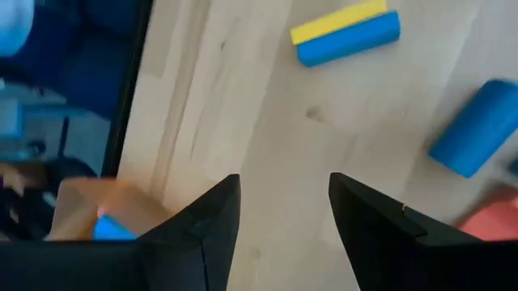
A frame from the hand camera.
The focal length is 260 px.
Ignoring left-right and up-down, how far ahead of the fingers along the tool axis is the blue block at x=375, y=32 in cm? Digits only. Answer: 11.0
Ignoring left-right and up-down, how far ahead of the fingers along the tool axis is the blue cylinder at x=484, y=124 in cm? Digits only. Answer: 5.9
how far is the blue block at x=375, y=32 off the gripper centerline, left or right in cm? Digits only. Positive means left. Answer: -7.5
Identify whether the blue cylinder at x=484, y=124 is left or right of the gripper in the image. Answer: right
Tell me whether the blue cylinder at x=484, y=124 is above or below the gripper axis in the wrist view, and how far. Use cm. Digits only. Use signs: + is down. Answer: -1.2
As viewed from the wrist camera, by how much is the blue block at x=375, y=32 above or below the gripper's line in cm? Digits only. Positive means down. Answer: -6.7
